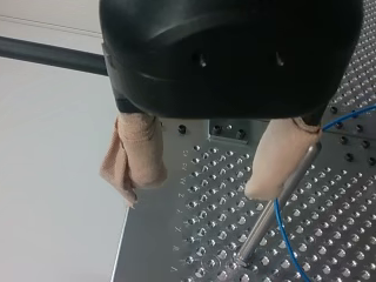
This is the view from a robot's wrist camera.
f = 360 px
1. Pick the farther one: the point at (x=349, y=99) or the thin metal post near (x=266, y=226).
point at (x=349, y=99)
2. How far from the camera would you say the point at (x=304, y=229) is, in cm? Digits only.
36.3
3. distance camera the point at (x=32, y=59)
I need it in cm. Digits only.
54.4
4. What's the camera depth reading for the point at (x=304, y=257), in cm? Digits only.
34.0
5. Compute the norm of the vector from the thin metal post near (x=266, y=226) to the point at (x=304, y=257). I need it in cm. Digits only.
9.1
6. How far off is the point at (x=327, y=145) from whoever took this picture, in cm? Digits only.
46.0
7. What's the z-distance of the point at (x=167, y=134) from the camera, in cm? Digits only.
42.6
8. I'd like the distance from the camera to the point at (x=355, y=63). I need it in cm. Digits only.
61.8
